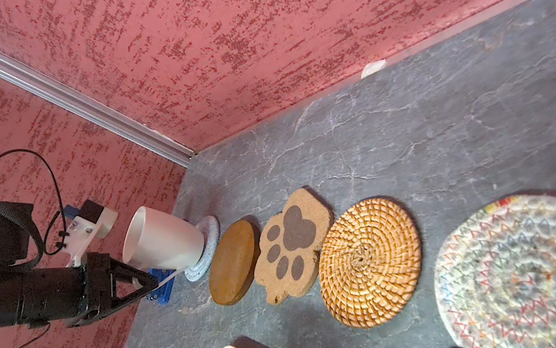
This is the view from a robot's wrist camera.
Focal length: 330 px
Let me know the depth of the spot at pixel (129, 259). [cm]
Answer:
49.4
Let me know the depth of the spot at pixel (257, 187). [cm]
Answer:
49.4
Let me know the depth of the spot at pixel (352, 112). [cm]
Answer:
38.6
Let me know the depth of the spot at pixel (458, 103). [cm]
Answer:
27.4
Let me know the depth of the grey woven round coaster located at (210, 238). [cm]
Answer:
53.3
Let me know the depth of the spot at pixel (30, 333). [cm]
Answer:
64.0
